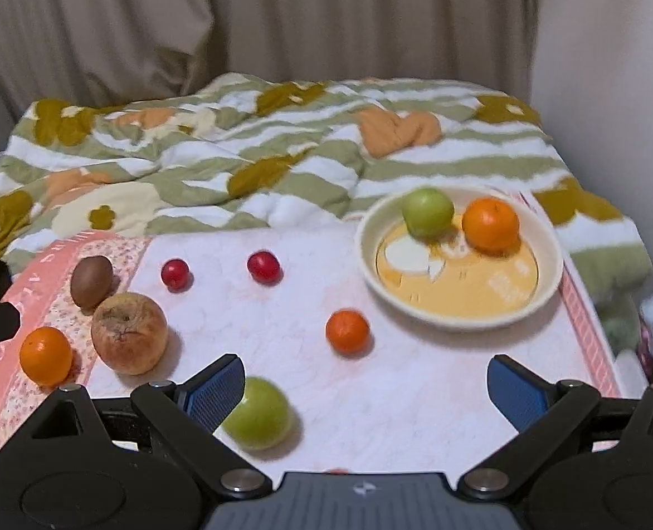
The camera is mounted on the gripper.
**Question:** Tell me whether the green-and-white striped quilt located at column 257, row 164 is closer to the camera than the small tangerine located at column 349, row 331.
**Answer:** nope

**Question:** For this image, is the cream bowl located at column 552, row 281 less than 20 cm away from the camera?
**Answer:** nope

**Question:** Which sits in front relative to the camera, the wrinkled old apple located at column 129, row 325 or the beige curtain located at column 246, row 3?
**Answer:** Depth-wise, of the wrinkled old apple located at column 129, row 325 and the beige curtain located at column 246, row 3, the nearer is the wrinkled old apple.

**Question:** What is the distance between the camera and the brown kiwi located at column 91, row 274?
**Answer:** The estimated depth of the brown kiwi located at column 91, row 274 from the camera is 40.1 cm.

